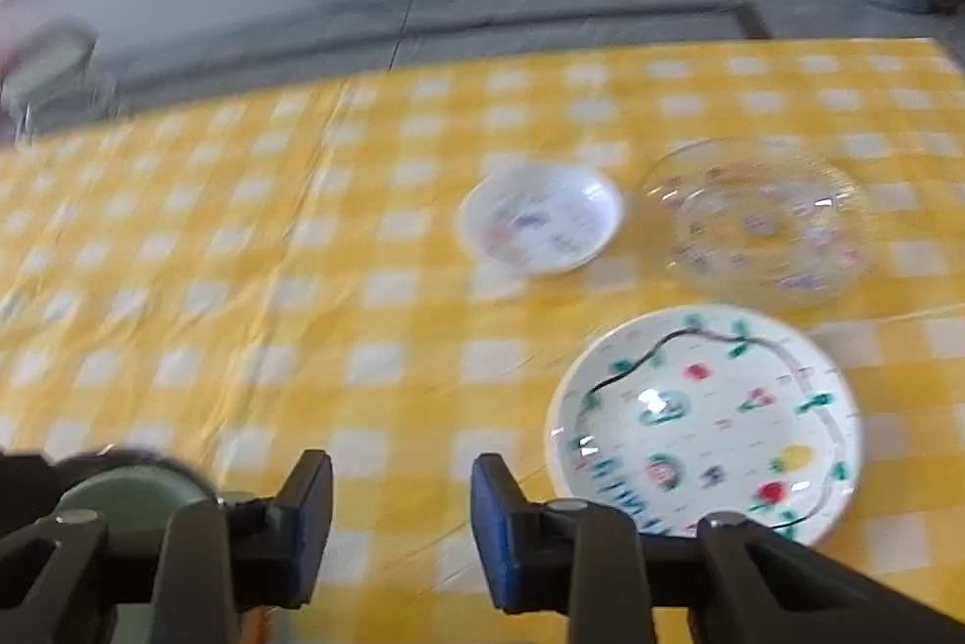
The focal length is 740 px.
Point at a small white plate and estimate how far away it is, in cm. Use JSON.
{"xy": [537, 217], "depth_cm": 44.1}
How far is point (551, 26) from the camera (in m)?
1.45
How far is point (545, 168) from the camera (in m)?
0.46
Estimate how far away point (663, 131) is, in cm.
47.9
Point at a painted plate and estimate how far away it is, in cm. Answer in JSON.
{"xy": [684, 415], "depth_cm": 32.2}
